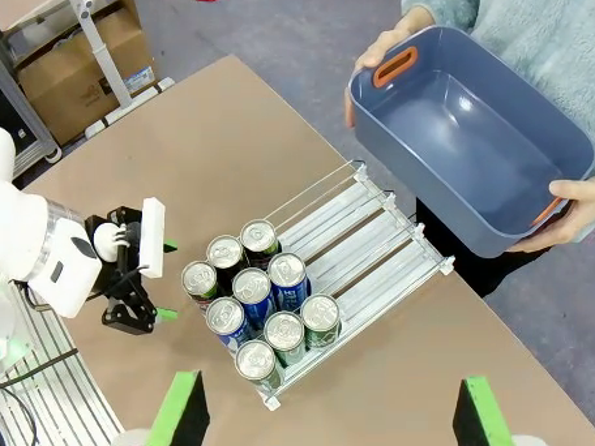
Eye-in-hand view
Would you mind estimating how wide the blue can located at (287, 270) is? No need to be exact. 45 mm.
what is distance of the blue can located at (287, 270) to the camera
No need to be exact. 631 mm.
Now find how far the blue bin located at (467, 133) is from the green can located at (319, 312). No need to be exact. 326 mm.
